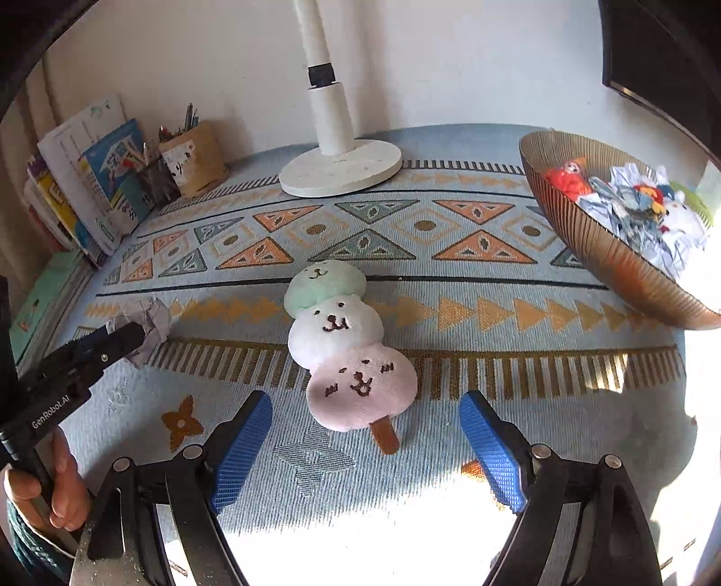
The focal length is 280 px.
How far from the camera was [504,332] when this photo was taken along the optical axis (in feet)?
0.522

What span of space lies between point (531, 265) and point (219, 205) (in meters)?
0.386

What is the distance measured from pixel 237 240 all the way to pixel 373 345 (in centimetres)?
21.1

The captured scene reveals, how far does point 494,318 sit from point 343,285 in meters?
0.099

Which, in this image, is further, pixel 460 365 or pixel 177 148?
pixel 177 148

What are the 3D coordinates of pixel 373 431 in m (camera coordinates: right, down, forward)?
(0.004, 0.052, 0.123)

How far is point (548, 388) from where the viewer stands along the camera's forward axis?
0.435 ft

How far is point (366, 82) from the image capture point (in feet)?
0.952

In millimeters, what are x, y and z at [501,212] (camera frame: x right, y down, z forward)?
(132, -104, 231)

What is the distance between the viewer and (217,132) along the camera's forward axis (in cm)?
36.1

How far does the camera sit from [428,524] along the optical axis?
4.12 inches

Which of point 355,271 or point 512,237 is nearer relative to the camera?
point 355,271

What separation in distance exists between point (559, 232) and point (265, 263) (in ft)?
0.791

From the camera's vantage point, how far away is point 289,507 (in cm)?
11.8

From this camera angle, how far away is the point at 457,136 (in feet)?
1.068

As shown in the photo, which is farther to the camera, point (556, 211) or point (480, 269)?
point (480, 269)

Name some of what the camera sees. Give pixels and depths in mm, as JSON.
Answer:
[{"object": "dango plush", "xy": [343, 343], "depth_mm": 137}]

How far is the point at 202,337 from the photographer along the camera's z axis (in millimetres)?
194
